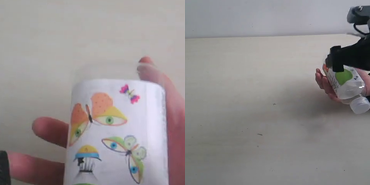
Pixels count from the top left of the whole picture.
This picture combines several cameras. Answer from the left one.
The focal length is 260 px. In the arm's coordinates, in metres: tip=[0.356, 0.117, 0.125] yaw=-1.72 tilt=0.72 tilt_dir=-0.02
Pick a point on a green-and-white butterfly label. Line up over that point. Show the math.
Green-and-white butterfly label: at (117, 140)
Where the gripper would land: (109, 170)
Offset right in the picture ≈ 0.004 m
Offset up in the picture ≈ 0.014 m
Picture right, in the arm's axes = (cos(yaw), sin(yaw)) = (cos(-1.72), sin(-1.72)) = (-0.149, -0.989)
Picture up, in the arm's axes = (-sin(yaw), cos(yaw)) = (0.989, -0.149)
Move = offset right × picture right + offset up × picture up = 0.004 × (-0.149, -0.989) + 0.014 × (0.989, -0.149) = (0.013, -0.006) m
New position = tip + move = (0.356, 0.117) + (0.013, -0.006) = (0.369, 0.111) m
Distance to move = √(0.013² + (-0.006)²) = 0.014 m
Lined up before the move (within 0.02 m)? 0.014 < 0.02, so yes
